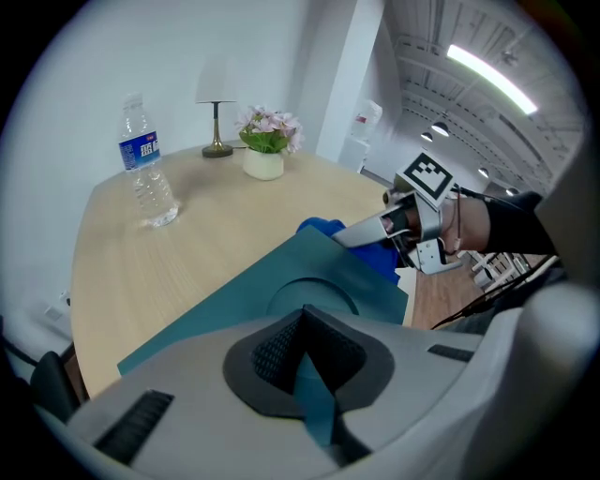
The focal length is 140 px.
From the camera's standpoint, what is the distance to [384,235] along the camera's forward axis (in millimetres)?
155

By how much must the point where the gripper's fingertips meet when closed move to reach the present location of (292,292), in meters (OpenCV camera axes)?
(-0.016, -0.006, 0.009)

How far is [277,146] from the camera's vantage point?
33.7cm

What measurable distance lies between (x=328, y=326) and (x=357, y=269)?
9.1cm

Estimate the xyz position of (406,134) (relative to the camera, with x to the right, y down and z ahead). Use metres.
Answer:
(3.123, -3.075, 3.050)

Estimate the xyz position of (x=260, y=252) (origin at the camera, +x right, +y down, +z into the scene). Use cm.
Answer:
(-6.6, 2.4, 22.0)

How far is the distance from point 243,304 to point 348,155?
1.912 metres

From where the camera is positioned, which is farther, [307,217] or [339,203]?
[339,203]

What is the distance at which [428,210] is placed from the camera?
124 mm

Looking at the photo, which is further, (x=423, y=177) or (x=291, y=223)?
(x=291, y=223)

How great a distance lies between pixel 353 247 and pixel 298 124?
359mm

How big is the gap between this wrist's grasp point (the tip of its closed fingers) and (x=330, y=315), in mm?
25

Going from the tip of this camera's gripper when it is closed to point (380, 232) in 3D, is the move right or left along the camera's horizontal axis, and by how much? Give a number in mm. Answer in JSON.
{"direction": "right", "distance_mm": 87}

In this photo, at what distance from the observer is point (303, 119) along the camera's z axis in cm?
93.8

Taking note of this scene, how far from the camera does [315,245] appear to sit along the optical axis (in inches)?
6.33

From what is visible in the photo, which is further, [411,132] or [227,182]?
[411,132]

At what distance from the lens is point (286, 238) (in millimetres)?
253

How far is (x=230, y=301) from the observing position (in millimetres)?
100

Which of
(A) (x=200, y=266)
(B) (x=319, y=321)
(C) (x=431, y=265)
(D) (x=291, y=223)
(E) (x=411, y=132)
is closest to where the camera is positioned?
(B) (x=319, y=321)

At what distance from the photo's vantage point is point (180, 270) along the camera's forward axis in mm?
166

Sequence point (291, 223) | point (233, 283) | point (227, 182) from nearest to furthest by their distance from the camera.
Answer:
point (233, 283) < point (291, 223) < point (227, 182)

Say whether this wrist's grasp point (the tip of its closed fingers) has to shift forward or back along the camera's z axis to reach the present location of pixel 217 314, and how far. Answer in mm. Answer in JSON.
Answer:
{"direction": "back", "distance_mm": 20}

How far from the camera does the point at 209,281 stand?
6.64 inches

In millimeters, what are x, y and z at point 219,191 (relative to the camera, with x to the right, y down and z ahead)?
(-202, -115, 313)

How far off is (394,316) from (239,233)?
0.840 ft

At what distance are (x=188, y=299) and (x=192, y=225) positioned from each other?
0.144 meters

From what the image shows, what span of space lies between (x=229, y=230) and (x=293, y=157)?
53.6 cm
